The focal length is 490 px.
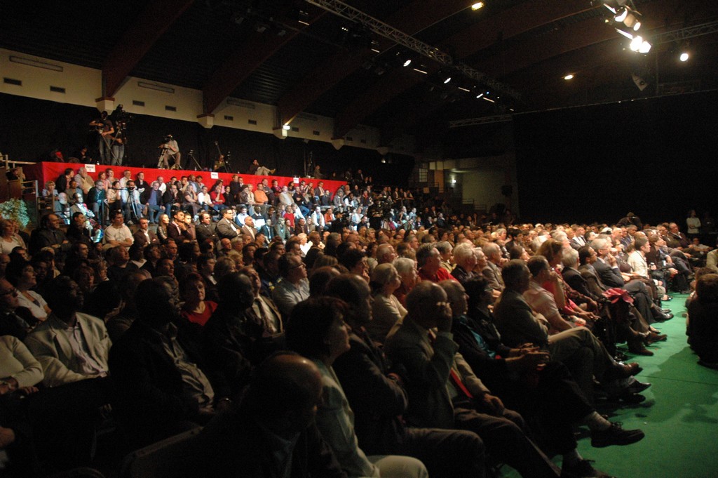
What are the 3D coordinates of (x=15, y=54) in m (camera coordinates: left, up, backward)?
(7.72, 4.15, -11.00)

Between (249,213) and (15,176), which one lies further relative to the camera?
(249,213)

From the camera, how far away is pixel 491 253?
534 cm

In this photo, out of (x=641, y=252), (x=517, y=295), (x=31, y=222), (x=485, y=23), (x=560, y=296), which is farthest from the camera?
(x=485, y=23)

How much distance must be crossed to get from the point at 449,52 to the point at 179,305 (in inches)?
507

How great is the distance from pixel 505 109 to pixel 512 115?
0.93 meters

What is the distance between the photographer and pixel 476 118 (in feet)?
66.9

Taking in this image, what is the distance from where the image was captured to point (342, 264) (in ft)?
12.5

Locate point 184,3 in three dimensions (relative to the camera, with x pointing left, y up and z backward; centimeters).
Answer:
(366, 491, -1023)

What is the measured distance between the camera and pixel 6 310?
3.01 metres

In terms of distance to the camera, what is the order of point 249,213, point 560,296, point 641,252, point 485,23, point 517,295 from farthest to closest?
1. point 485,23
2. point 249,213
3. point 641,252
4. point 560,296
5. point 517,295

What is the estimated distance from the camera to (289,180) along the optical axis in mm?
14219

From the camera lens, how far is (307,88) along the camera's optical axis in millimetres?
15586

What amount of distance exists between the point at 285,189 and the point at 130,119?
4173 mm

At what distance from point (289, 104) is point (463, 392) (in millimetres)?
14963

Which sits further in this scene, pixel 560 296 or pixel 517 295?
pixel 560 296

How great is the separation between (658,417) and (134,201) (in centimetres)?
944

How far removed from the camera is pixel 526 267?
3223 mm

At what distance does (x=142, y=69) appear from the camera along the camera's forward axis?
12.9 m

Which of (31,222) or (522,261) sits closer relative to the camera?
(522,261)

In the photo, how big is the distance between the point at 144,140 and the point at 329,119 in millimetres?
7250

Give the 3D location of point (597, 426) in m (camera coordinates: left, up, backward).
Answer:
(-1.41, -1.10, -2.89)

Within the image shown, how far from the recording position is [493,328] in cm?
320
